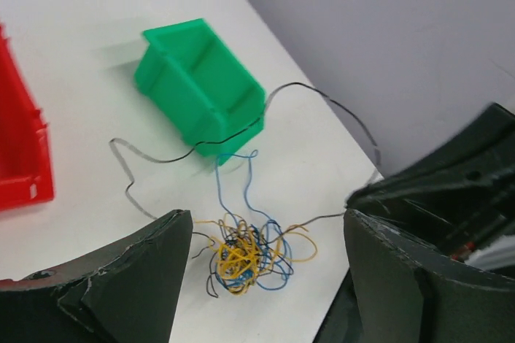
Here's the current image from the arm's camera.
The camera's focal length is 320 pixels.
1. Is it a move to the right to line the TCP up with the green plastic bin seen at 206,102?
No
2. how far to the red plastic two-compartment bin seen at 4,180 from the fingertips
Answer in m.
0.230
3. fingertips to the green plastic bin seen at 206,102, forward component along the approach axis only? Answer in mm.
233
